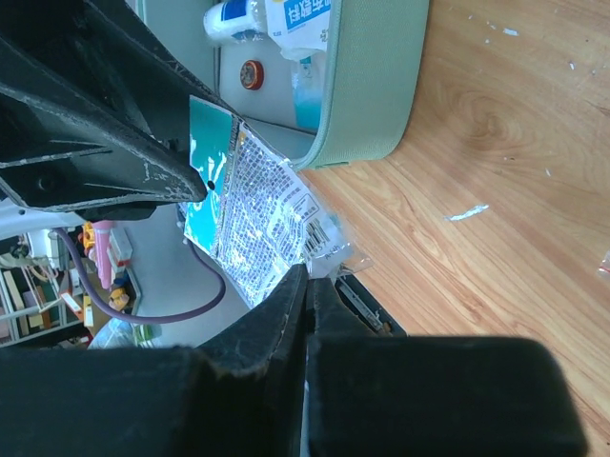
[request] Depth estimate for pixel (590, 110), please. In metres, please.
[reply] 0.193
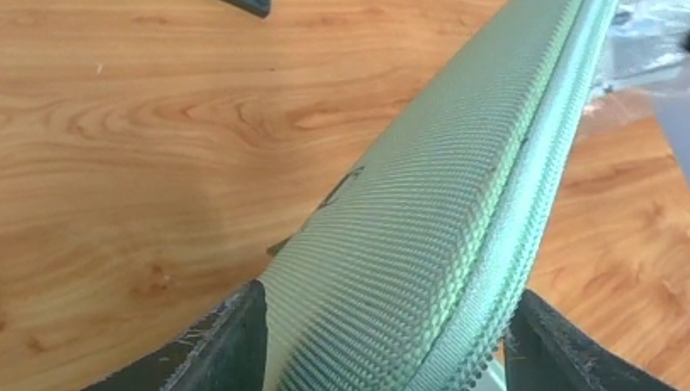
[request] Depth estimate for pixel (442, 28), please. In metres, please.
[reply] 0.686
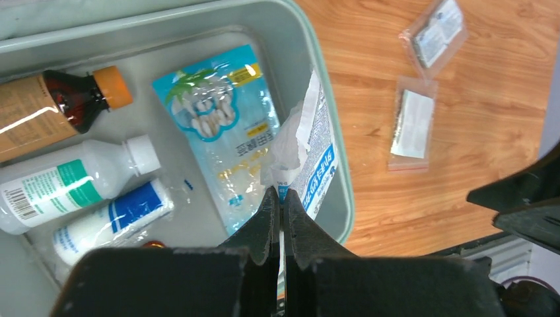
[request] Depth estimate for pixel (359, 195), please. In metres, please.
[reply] 0.381
